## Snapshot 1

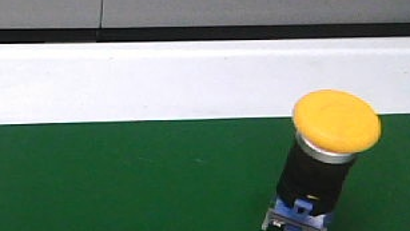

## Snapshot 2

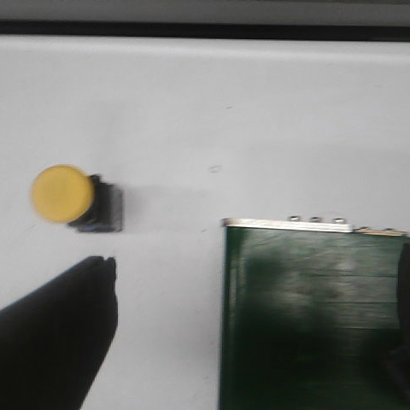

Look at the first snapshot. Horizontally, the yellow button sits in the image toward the right.
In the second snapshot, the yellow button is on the left.
